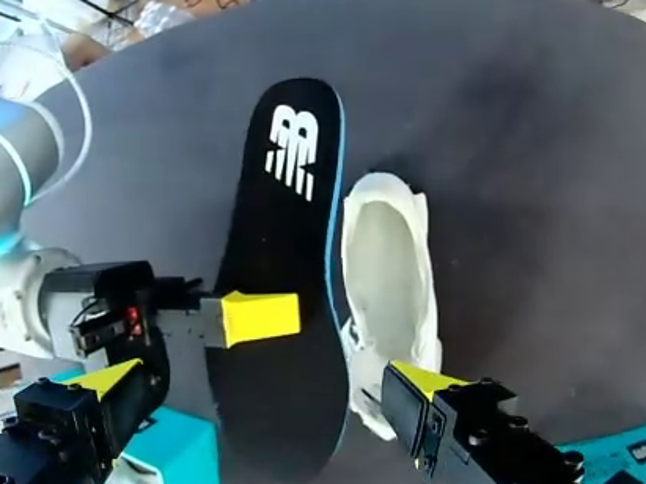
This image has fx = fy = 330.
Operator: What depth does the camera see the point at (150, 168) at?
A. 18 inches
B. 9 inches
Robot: A
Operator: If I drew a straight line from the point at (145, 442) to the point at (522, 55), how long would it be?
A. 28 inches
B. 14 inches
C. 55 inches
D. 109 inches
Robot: A
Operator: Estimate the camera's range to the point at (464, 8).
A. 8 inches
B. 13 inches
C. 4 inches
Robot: B
